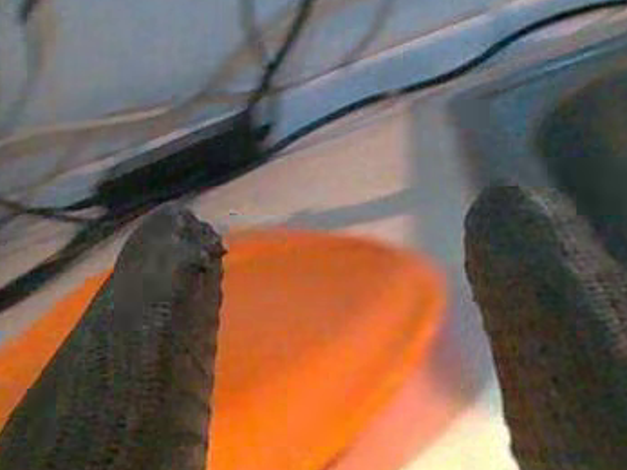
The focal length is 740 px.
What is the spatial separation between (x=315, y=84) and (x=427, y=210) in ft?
0.760

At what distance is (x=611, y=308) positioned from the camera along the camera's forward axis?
0.070m

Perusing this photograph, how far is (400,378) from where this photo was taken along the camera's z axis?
0.227m

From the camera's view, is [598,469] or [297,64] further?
[297,64]

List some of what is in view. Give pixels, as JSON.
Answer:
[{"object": "orange plate", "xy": [306, 329]}]

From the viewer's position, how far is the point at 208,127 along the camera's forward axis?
568 mm

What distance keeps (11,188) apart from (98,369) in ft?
1.965

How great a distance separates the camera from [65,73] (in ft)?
1.875

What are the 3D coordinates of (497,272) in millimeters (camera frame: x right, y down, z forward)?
(23, 5, 91)

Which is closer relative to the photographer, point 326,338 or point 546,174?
point 326,338

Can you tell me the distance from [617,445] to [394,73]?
0.506 m

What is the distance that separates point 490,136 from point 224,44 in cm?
23.1

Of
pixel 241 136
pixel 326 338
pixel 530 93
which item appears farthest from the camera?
pixel 241 136

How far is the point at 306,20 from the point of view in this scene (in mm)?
542

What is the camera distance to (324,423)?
218 millimetres

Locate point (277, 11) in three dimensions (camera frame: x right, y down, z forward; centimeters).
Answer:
(-2.7, -16.6, 53.3)

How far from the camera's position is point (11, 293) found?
47.5 centimetres

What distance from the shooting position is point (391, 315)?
255 millimetres
